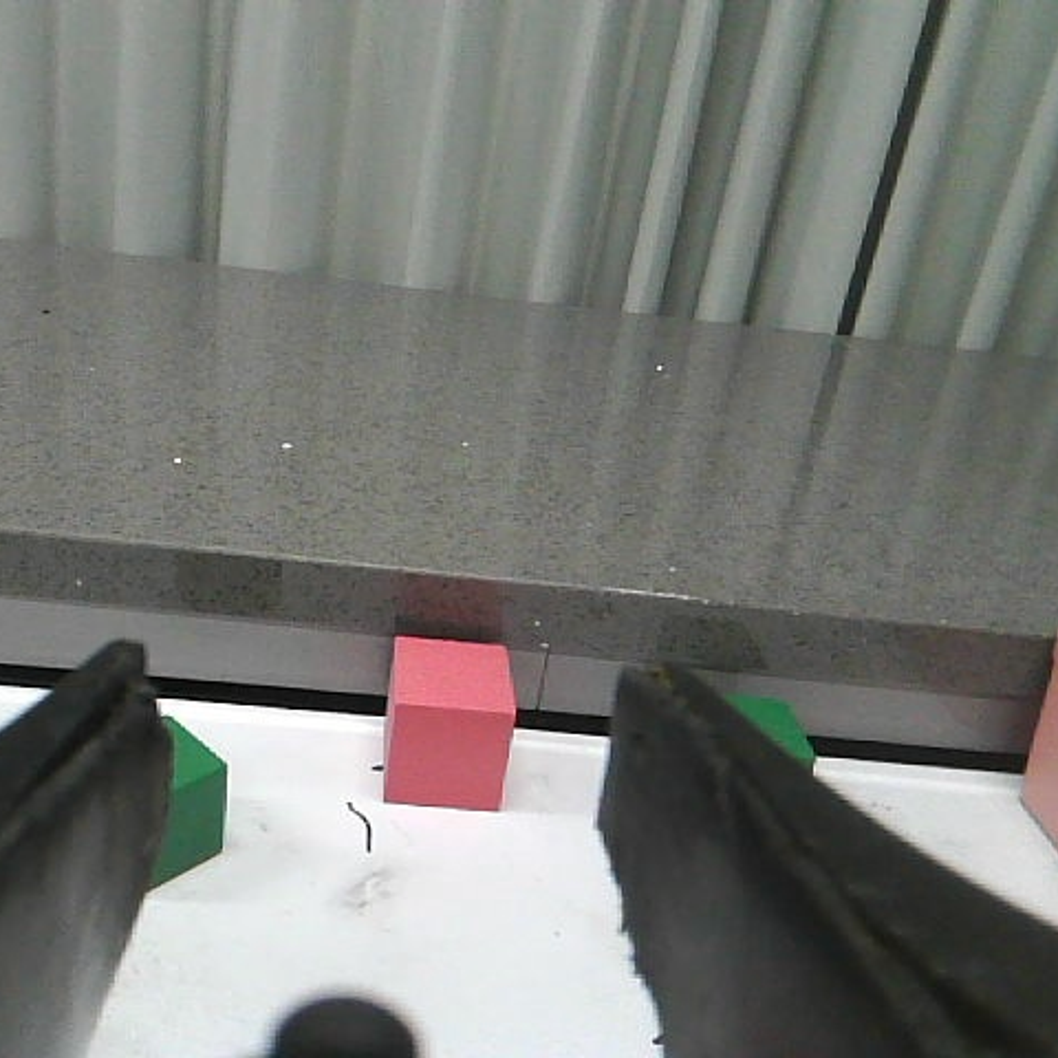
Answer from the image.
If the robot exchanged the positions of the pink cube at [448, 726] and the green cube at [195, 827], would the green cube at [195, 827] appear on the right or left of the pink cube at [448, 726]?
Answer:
Right.
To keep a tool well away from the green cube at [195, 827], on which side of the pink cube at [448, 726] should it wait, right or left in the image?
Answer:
Right.
